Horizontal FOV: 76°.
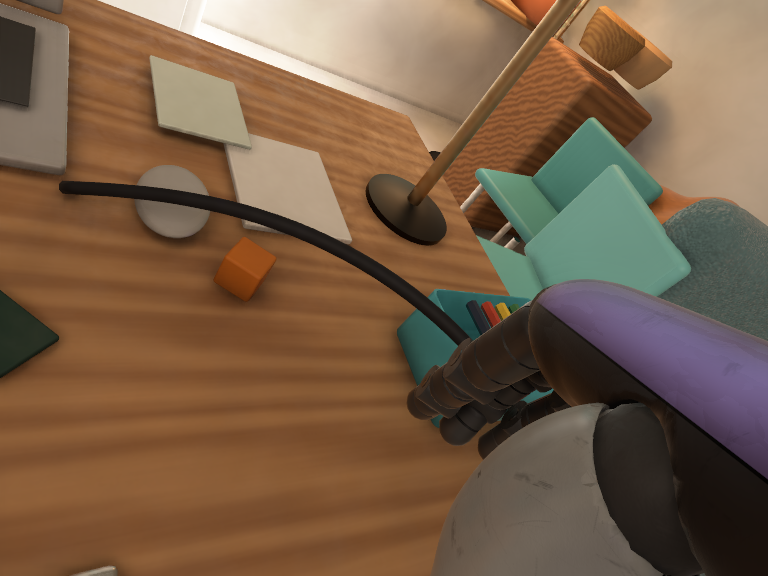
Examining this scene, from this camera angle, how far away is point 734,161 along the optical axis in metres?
2.385

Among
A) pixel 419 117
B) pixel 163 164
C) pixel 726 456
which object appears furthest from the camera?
pixel 419 117

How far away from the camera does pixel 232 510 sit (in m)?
0.452

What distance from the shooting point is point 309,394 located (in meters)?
0.576

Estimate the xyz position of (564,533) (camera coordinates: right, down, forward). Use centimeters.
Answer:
(4.1, 5.6, 11.3)

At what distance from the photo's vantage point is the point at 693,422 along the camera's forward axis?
0.335 ft

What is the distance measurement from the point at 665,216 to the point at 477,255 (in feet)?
4.236

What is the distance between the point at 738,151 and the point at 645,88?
2.115ft

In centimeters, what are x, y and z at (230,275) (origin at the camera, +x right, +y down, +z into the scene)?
(-18.3, -1.5, 58.7)

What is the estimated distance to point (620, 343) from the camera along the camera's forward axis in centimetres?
13.8

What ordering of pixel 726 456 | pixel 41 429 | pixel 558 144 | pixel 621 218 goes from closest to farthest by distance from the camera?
1. pixel 726 456
2. pixel 41 429
3. pixel 621 218
4. pixel 558 144

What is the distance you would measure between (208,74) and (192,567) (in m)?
0.760

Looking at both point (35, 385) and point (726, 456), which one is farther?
point (35, 385)

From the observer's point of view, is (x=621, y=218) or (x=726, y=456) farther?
(x=621, y=218)

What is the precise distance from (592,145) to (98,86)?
192.8 cm

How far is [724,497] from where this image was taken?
8.9cm

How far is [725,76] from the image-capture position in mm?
2444

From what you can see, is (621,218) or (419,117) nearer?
(621,218)

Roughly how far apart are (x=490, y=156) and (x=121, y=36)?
208.5 cm

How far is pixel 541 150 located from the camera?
245.3 centimetres

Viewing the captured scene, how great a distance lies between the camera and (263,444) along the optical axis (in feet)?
1.664

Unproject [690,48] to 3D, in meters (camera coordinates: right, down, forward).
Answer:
(1.608, -1.256, 2.583)

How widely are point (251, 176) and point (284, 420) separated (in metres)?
0.392
